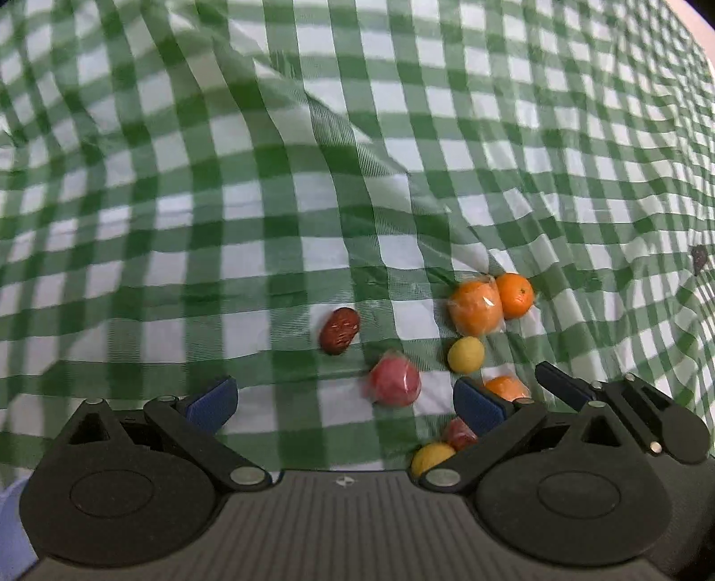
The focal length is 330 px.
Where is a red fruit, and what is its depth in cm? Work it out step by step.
Location: (393, 380)
Edges: (378, 403), (412, 363)
Apparent size = sqrt((412 - 378)**2 + (403 - 363)**2) = 52 px
Physical size ~ 3.3 cm
Depth = focal length * physical size / apparent size = 330 * 3.3 / 52 = 20.9 cm
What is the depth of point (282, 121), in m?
0.209
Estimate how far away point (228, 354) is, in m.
0.205
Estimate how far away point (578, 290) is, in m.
0.249
